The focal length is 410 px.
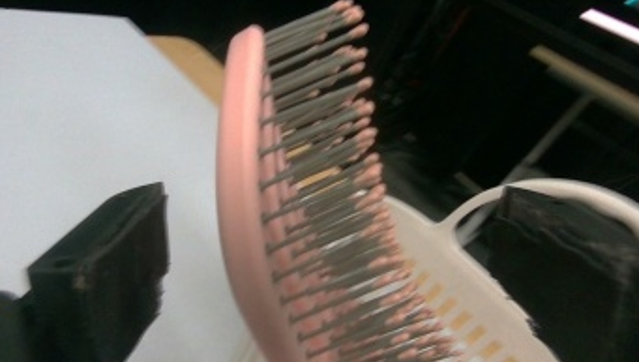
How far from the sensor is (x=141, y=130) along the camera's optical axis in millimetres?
319

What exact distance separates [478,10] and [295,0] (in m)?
0.670

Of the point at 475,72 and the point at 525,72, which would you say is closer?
the point at 525,72

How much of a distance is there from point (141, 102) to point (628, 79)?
87.1 cm

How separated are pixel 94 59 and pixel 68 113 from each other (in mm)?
98

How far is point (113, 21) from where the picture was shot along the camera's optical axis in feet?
1.451

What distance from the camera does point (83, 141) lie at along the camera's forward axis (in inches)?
11.01

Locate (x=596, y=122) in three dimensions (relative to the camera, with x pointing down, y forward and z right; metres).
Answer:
(-0.187, 1.384, 0.891)

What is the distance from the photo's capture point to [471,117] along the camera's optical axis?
164.3cm

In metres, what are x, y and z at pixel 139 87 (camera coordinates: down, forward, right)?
(-0.087, 0.364, -0.166)

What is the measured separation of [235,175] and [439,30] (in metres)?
2.002

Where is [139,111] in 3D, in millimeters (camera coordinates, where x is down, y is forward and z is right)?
(-59, 336, -154)

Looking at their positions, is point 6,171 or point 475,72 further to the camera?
point 475,72

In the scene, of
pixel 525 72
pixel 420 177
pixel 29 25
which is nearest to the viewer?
pixel 29 25

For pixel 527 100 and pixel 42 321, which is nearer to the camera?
pixel 42 321

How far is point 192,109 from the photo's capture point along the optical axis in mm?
374

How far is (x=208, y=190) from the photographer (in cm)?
30.0

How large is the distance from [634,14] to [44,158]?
1514 mm

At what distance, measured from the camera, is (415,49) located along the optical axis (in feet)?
6.096

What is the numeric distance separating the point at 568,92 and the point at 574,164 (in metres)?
0.243

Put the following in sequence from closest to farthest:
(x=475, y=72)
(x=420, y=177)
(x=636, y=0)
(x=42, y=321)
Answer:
(x=42, y=321) < (x=636, y=0) < (x=475, y=72) < (x=420, y=177)

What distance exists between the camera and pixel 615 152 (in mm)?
1400

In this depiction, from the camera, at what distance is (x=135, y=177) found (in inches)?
10.87
